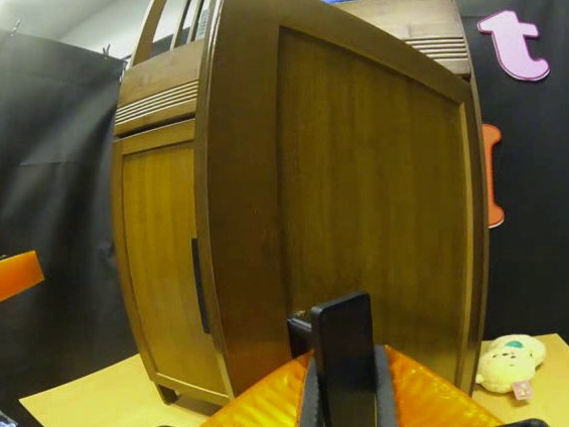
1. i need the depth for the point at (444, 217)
About 10.2 inches.
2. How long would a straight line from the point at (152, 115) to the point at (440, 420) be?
About 21.5 inches.
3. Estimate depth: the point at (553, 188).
About 25.6 inches.
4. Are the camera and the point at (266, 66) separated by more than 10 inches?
No.
